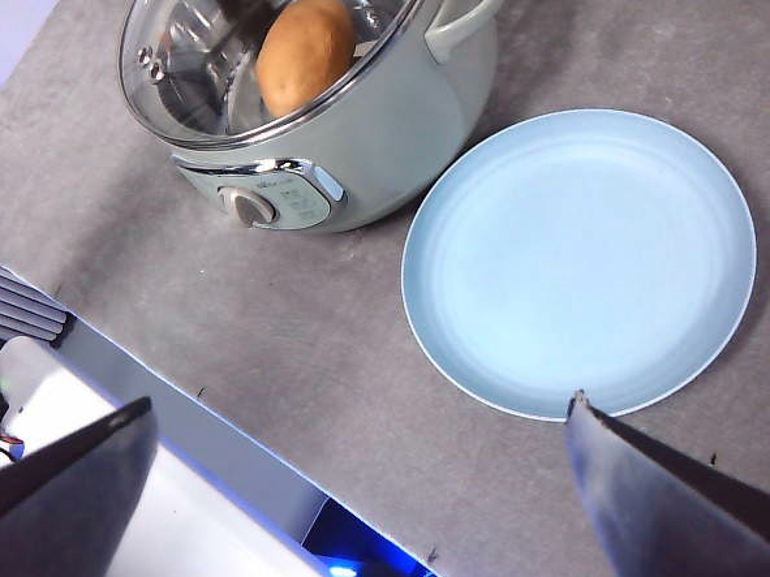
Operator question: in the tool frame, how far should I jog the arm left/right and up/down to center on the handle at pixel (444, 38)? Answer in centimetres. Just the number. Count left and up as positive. [-4.6, 9.0]
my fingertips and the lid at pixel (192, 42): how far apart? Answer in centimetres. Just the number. 40.9
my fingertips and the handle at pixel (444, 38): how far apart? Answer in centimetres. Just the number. 26.1
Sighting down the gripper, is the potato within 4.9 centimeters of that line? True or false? False
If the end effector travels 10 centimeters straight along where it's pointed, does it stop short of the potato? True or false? True
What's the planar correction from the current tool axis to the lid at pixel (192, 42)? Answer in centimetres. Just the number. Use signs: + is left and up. [13.0, 9.3]
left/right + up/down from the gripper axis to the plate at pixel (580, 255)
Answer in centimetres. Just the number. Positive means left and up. [-13.6, -3.5]
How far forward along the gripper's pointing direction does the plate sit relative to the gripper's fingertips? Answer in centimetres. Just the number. 23.8
